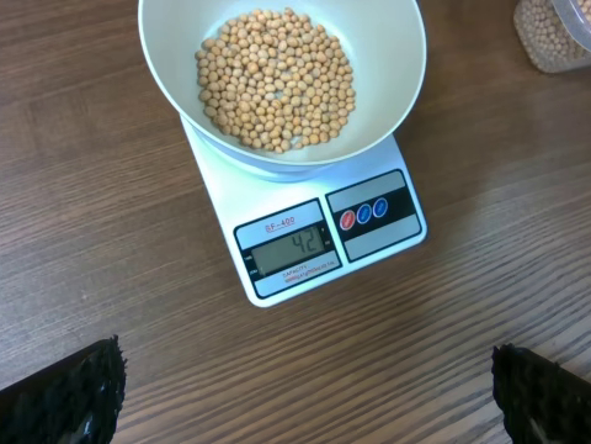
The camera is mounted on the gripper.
I want to know how far the spot at x=347, y=144 is from the camera. (in centimeters) A rough figure will do. Return JSON. -> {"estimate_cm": 27}
Please determine whether the spot at x=432, y=51 is closer to the camera than the spot at x=207, y=127. Return JSON. -> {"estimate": false}
Give the 3D distance separating the spot at x=259, y=36 and the spot at x=445, y=204. (in centimeters) A rough figure will do. Return JSON. -> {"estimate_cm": 20}
